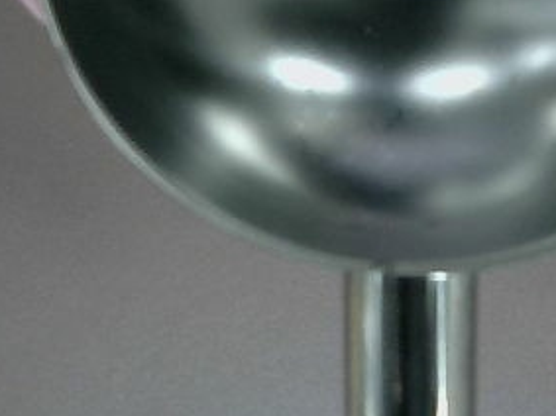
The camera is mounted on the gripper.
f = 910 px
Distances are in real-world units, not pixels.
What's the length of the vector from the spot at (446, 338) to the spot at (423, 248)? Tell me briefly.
About 1.2 cm, straight-line.
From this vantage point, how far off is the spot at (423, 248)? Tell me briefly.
Around 11.4 cm.
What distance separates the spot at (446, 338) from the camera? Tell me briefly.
10.9 cm.
